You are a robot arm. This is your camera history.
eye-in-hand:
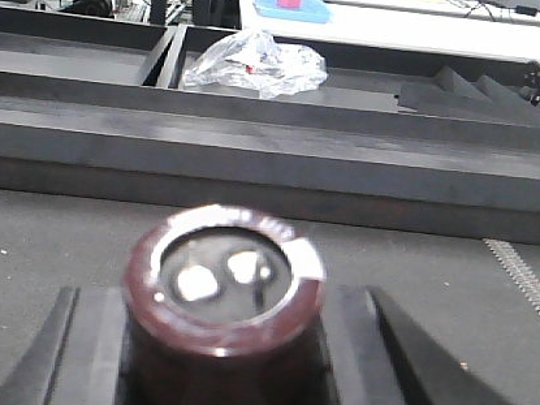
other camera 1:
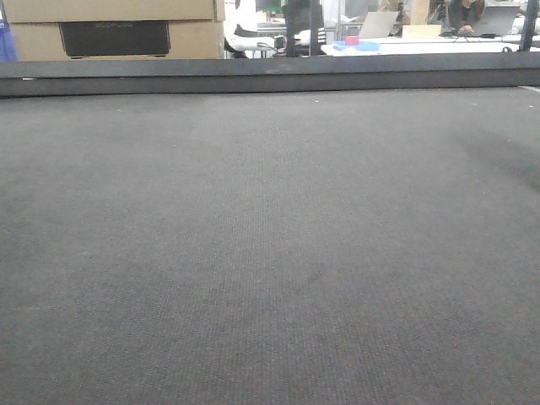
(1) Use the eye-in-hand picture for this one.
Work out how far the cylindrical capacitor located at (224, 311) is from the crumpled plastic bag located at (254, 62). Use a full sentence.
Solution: Going straight from the cylindrical capacitor located at (224, 311) to the crumpled plastic bag located at (254, 62) covers 131.3 cm.
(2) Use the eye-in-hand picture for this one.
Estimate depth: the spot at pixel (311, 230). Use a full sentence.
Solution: The spot at pixel (311, 230) has a depth from the camera of 71.9 cm.
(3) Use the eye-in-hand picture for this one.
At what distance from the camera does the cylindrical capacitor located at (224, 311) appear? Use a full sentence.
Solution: The distance from the camera to the cylindrical capacitor located at (224, 311) is 9.6 cm.
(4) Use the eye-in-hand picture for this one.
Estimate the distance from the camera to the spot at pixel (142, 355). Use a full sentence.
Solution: Relative to the camera, the spot at pixel (142, 355) sits at a depth of 9.5 cm.
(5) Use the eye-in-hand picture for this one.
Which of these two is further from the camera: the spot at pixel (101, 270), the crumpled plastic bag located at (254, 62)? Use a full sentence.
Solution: Seen from the camera, of the spot at pixel (101, 270) and the crumpled plastic bag located at (254, 62) the further one is the crumpled plastic bag located at (254, 62).
